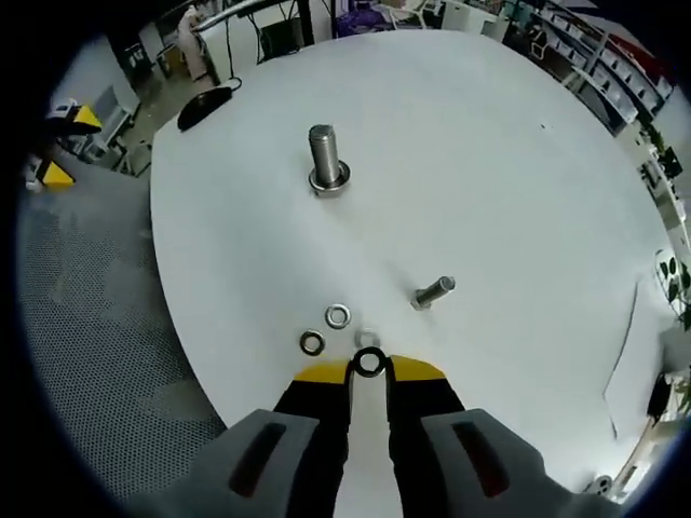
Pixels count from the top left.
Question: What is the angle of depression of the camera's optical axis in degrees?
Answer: About 71°.

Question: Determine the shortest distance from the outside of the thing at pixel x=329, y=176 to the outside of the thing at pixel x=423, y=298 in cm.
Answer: About 10.0 cm.

